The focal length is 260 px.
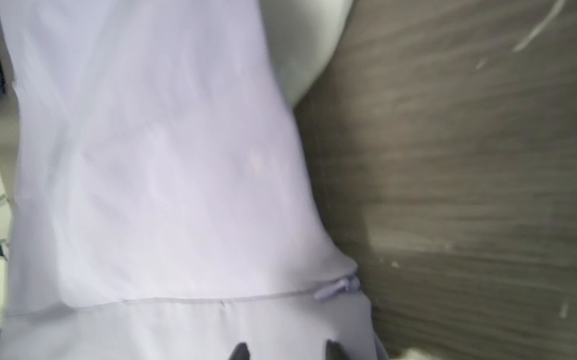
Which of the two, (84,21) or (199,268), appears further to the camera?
(84,21)

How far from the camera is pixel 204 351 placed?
0.443ft

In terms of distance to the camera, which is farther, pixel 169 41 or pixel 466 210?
pixel 169 41

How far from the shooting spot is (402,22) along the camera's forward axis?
8.0 cm

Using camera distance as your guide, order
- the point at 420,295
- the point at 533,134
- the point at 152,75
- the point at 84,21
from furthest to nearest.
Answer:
the point at 84,21 → the point at 152,75 → the point at 420,295 → the point at 533,134

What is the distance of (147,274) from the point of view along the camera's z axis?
14.4 cm

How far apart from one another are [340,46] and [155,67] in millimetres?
72

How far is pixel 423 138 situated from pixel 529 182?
0.03m

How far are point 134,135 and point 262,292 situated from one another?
88mm

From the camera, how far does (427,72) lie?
0.08m

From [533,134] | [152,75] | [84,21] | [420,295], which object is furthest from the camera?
[84,21]

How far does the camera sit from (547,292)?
67 mm

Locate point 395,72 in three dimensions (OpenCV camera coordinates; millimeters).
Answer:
(33, -30, 83)

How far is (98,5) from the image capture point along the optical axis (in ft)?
0.45

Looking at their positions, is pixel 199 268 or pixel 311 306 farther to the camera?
pixel 199 268

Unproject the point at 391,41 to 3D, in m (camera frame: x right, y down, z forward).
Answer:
(0.031, -0.038, 0.082)

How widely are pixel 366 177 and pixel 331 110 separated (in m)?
0.03

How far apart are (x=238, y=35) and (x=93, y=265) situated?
0.16 metres

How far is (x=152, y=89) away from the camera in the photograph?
112 mm

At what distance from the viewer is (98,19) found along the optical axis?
0.449 feet

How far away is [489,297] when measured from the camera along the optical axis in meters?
0.07

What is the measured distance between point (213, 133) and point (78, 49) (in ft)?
0.38

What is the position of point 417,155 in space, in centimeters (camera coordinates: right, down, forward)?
(4.0, -0.7, 8.2)
